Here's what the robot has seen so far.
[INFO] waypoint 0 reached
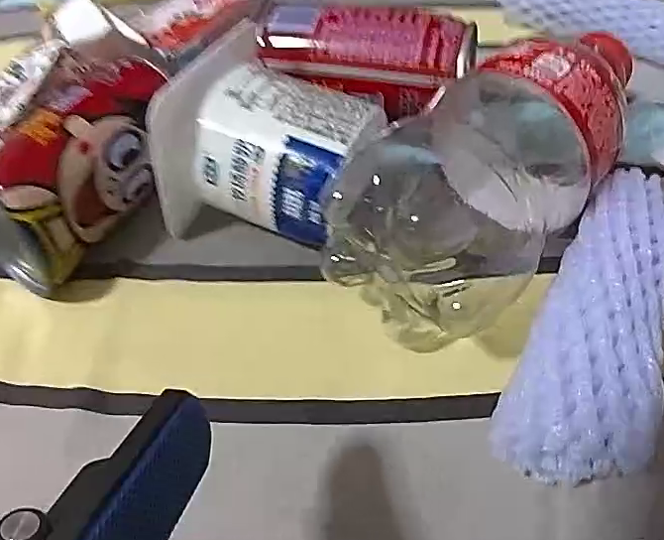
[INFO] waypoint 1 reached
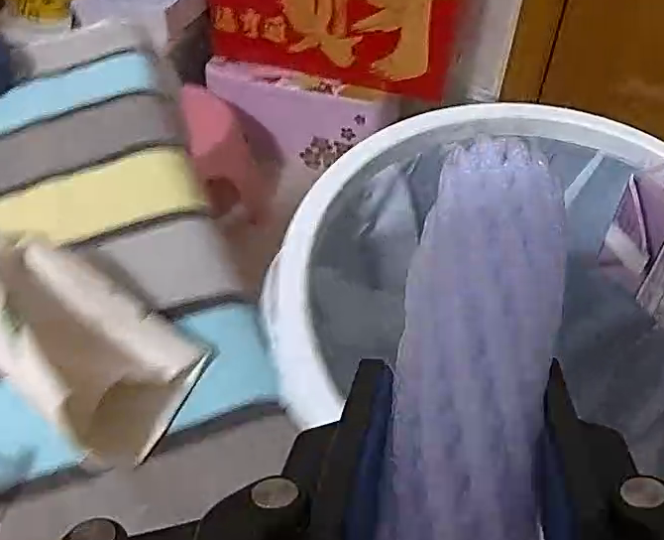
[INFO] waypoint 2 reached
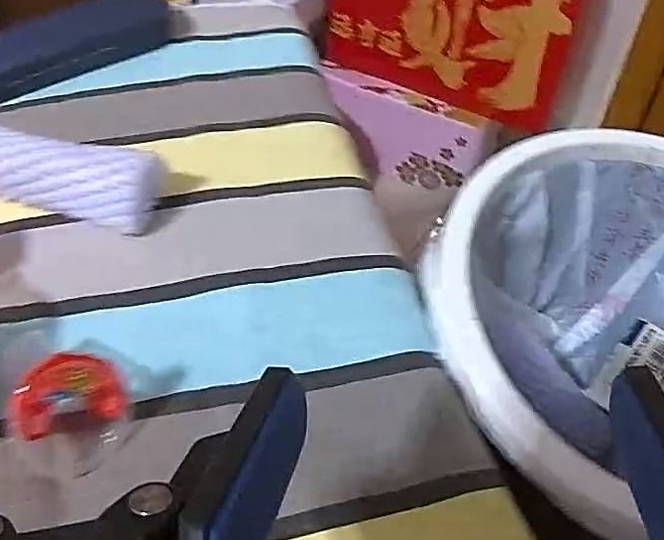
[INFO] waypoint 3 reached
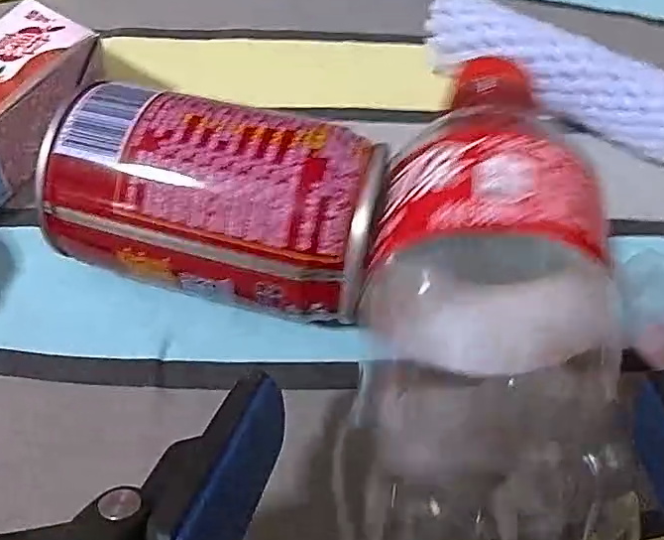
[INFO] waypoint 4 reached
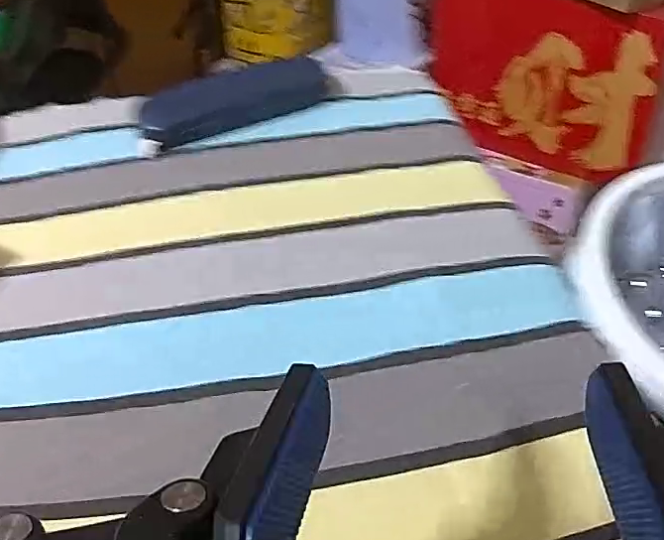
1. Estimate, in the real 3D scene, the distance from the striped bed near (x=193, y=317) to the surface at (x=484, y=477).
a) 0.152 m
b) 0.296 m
a
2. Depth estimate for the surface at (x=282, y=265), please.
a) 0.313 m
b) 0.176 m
a
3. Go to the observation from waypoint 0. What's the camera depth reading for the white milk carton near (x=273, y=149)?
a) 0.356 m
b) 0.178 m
b
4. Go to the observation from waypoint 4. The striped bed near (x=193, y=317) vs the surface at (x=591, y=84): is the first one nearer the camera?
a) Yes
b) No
a
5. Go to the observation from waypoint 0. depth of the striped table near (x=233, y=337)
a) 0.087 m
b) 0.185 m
b
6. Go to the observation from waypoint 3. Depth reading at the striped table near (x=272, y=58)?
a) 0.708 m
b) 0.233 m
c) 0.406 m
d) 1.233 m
b
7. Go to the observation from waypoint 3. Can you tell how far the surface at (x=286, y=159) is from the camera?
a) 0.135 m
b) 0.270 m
a
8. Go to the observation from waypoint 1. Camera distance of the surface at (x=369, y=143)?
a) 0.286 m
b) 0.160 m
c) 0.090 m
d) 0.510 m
a
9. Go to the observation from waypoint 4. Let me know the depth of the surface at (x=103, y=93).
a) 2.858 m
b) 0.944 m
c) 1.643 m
b
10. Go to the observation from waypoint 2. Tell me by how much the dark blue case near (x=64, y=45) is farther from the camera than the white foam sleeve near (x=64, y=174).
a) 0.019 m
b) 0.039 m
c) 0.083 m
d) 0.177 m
c
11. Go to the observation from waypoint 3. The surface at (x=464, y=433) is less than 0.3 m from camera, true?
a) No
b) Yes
b
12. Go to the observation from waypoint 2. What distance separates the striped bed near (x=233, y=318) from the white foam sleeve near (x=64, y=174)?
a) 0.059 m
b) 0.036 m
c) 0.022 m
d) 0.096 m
d
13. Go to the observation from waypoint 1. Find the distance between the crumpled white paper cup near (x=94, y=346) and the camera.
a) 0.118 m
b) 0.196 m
b
